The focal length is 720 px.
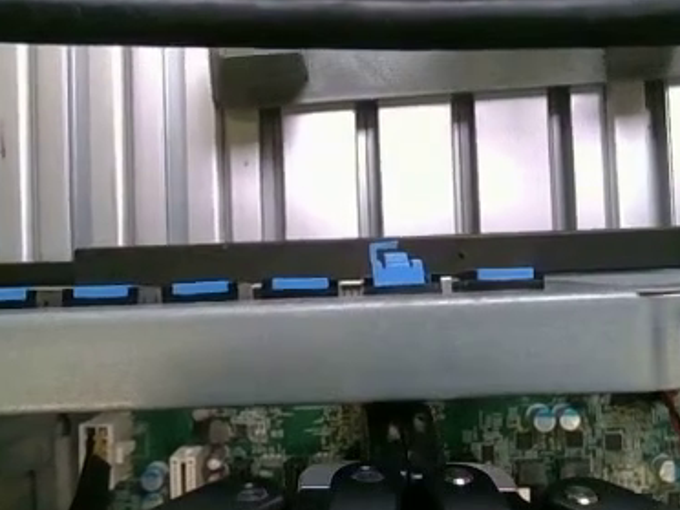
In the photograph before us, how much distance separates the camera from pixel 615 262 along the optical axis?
27.4 centimetres

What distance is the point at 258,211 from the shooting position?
0.292m

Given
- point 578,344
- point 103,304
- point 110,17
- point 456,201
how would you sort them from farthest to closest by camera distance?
point 456,201 → point 103,304 → point 578,344 → point 110,17

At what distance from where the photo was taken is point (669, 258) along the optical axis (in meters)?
0.273

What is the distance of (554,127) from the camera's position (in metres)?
0.293

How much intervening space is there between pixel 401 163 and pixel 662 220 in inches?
4.28

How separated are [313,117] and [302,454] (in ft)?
0.434

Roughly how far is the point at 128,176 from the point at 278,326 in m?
0.194

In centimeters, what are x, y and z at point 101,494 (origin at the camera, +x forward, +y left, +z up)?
(22.0, 7.3, -7.3)

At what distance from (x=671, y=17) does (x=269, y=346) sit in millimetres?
80

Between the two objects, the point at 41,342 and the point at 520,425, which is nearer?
the point at 41,342

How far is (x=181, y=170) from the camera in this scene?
293 millimetres

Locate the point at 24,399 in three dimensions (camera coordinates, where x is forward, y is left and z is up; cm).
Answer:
(12.0, 5.3, -2.4)

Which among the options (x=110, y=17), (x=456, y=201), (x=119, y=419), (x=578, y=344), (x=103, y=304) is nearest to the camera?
(x=110, y=17)

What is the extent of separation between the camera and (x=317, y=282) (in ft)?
0.464

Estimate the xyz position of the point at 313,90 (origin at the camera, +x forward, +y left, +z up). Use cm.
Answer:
(28.9, 1.1, 6.6)

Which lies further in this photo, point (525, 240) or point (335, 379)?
point (525, 240)

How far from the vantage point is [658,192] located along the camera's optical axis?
0.291m

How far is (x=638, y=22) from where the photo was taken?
0.345 ft

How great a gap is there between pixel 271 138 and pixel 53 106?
0.298ft

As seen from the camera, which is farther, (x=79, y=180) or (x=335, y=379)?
(x=79, y=180)

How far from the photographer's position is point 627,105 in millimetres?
293

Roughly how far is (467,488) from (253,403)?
37mm
